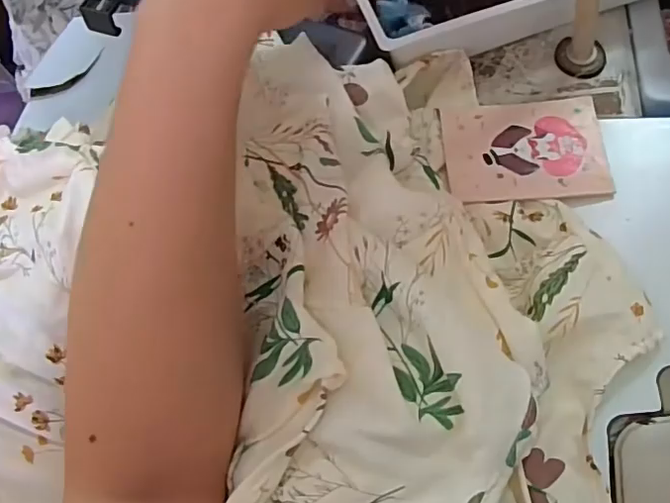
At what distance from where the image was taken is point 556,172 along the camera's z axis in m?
0.365

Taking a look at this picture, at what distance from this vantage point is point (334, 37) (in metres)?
0.397

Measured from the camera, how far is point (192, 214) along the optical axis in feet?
0.805

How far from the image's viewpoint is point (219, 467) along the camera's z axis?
0.293 meters

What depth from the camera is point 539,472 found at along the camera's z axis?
0.307 meters

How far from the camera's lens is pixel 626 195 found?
35.5 centimetres

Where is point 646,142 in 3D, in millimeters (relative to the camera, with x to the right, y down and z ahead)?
(204, -72, 361)

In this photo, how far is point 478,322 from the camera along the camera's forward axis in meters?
0.300

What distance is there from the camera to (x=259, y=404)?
304 mm

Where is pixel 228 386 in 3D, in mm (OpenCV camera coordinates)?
(-54, 66, 294)

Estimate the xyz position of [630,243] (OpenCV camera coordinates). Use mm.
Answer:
(181, -4, 344)

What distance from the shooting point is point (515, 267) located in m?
0.353
